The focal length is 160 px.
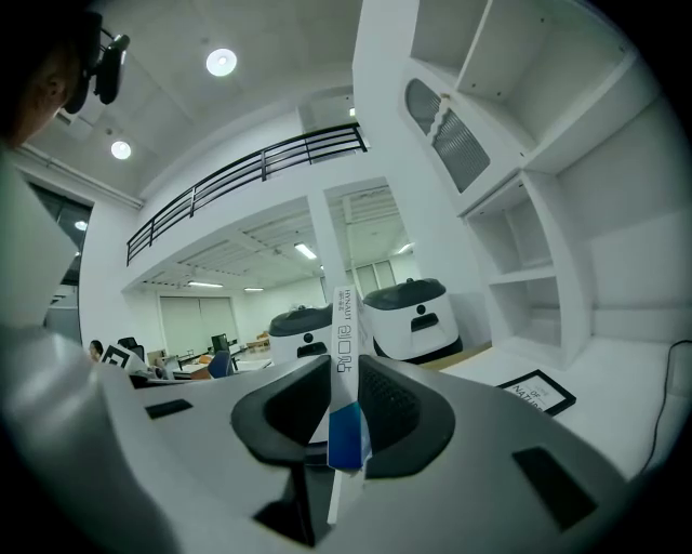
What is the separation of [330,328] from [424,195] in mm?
1149

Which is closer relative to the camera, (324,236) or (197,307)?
(324,236)

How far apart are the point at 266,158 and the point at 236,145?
107.1 cm

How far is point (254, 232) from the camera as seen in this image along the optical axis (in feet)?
8.622

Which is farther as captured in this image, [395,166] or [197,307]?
[197,307]

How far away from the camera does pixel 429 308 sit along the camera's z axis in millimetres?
819

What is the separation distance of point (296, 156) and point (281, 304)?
4.758m

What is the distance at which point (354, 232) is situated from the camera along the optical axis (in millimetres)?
3638

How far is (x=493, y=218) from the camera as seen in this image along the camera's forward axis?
46.1 cm

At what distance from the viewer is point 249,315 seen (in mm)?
5517

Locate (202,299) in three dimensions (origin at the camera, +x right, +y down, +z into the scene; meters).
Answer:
(-5.003, 0.808, 4.623)

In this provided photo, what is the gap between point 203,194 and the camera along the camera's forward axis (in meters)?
2.080

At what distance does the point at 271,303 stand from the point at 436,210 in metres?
5.804

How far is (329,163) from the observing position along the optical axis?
5.750 ft

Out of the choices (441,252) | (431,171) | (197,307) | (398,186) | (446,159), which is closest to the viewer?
(446,159)

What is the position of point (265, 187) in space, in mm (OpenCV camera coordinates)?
(-1000, -1107, 1777)

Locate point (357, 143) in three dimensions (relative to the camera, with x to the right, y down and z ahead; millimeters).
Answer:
(174, -1941, 1995)

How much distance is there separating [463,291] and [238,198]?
2.593m

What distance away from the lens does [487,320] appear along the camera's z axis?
746 mm

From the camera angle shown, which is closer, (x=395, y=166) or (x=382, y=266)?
(x=395, y=166)

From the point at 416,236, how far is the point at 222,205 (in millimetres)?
2444

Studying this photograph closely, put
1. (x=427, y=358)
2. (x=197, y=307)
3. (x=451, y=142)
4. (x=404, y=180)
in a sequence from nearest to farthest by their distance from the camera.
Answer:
(x=451, y=142) < (x=427, y=358) < (x=404, y=180) < (x=197, y=307)

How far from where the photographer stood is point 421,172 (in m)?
1.011
